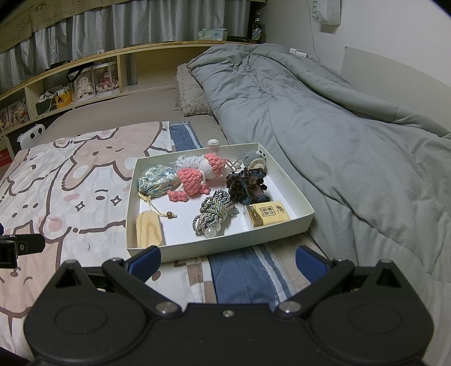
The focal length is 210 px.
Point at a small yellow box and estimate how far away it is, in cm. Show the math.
Pixel: (268, 215)
Edges: (249, 216), (286, 210)
Size in pixels = sqrt((286 - 249)**2 + (216 - 210)**2) = 37 px
Actual size ~ 6.9 cm
Distance = focal length * actual size / size in pixels = 210 * 6.9 / 37 = 39.2 cm
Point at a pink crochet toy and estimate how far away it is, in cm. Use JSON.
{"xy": [192, 183], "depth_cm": 41.4}
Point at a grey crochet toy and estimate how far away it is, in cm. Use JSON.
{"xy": [254, 160], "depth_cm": 47.9}
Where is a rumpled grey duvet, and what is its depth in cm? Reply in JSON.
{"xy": [324, 118], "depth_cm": 46.9}
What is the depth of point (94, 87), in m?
1.02
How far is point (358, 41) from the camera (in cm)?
60.9
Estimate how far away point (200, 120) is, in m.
0.84
